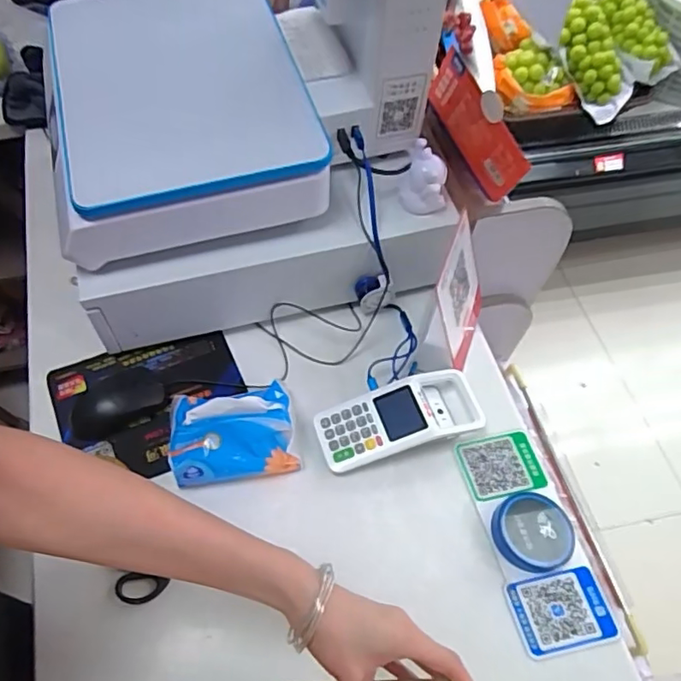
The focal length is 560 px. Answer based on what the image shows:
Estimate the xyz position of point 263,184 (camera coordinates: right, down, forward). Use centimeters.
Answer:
(-7.7, -14.2, 55.0)

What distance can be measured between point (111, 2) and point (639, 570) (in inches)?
55.07

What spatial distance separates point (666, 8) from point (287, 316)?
1158 mm

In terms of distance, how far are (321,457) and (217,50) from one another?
459 mm

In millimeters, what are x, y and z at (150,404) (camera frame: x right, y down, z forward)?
(-211, 72, 585)

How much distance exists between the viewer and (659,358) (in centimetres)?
201.6

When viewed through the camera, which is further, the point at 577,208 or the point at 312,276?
the point at 577,208

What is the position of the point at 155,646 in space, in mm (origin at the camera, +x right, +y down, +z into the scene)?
(-178, 294, 478)

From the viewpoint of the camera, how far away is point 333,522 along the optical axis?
546 mm

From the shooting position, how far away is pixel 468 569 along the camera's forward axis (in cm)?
53.4

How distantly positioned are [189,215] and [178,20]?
26.3cm

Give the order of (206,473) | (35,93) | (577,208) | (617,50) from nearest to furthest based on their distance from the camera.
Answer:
(206,473) < (35,93) < (617,50) < (577,208)

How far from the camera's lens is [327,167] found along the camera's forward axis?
0.558 meters

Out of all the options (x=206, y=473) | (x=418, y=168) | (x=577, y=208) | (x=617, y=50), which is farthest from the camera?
(x=577, y=208)

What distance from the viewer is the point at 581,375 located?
1533mm

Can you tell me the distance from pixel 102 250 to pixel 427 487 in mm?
407

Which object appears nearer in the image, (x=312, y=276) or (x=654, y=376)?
(x=312, y=276)

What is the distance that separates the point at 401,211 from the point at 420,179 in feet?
0.135

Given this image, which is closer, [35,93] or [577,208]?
[35,93]

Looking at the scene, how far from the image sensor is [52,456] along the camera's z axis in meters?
0.317

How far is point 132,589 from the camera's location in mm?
488

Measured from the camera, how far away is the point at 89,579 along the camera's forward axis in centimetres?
48.4

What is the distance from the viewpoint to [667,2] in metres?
1.326
